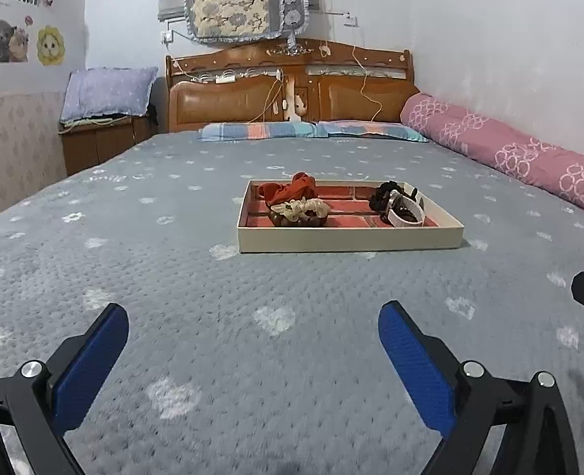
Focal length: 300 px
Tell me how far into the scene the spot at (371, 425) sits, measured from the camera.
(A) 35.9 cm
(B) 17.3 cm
(B) 17.3 cm
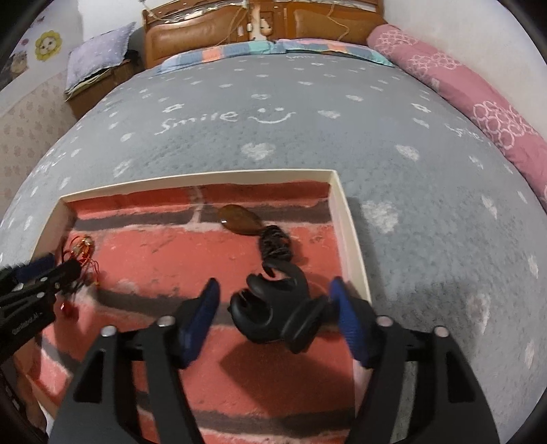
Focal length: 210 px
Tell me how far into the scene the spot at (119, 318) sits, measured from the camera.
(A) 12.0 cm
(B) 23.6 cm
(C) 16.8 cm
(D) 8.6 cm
(A) 12.0 cm
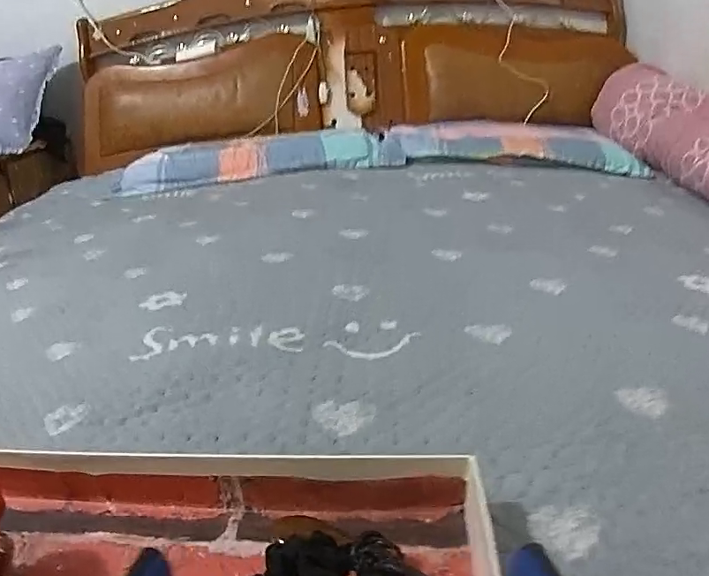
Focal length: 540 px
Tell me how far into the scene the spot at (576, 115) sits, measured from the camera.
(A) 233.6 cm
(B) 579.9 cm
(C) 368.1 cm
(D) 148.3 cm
(D) 148.3 cm
